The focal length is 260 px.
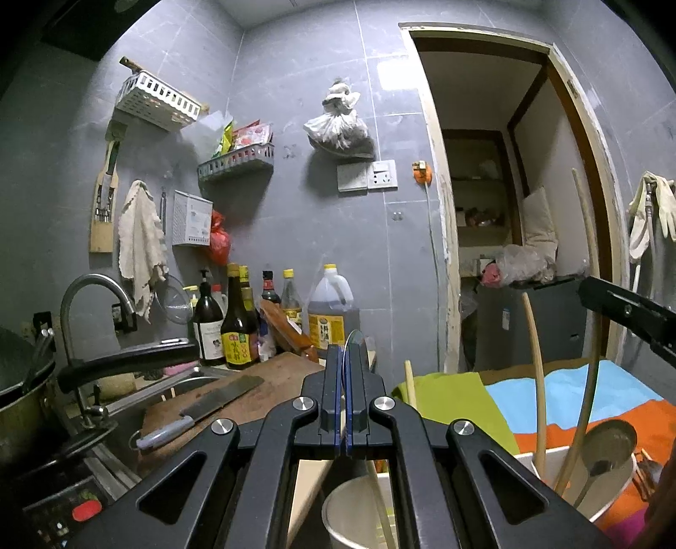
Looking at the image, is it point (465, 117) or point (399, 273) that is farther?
point (465, 117)

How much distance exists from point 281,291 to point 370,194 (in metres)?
0.389

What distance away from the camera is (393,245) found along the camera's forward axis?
703mm

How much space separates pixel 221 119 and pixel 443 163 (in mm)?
846

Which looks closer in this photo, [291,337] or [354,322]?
[291,337]

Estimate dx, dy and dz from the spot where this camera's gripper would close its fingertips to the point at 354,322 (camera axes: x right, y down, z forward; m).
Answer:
(0.038, 0.062, 0.536)

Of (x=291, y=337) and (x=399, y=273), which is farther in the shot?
(x=399, y=273)

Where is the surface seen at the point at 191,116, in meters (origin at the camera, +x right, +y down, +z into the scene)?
(-0.416, -0.473, 0.524)

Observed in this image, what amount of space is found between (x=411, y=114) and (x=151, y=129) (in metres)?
0.789

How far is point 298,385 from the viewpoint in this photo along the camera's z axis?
1.369ft

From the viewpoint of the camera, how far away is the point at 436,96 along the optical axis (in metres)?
1.535

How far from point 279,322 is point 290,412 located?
534mm

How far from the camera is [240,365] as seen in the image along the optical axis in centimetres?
59.4

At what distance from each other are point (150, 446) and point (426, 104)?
1.054 meters

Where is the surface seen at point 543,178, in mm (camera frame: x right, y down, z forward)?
(1318, -693, 1184)

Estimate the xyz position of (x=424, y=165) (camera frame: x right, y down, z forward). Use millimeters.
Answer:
(235, -330, 637)

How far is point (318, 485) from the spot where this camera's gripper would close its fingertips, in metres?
0.218

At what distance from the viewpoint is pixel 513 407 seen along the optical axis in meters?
0.297

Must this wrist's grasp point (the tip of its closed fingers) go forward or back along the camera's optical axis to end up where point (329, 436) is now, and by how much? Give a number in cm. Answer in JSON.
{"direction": "back", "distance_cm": 6.0}

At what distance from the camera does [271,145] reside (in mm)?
742

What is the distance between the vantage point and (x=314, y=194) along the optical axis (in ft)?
2.451

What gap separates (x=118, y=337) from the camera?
0.442m

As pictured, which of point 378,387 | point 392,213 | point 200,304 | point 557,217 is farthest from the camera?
point 557,217

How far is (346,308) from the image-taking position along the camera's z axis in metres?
0.652

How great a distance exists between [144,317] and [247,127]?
2.287ft

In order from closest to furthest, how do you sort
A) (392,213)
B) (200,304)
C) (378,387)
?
(378,387)
(200,304)
(392,213)

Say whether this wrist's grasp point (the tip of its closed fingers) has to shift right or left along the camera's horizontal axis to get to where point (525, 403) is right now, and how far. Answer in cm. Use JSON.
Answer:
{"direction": "right", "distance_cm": 29.0}
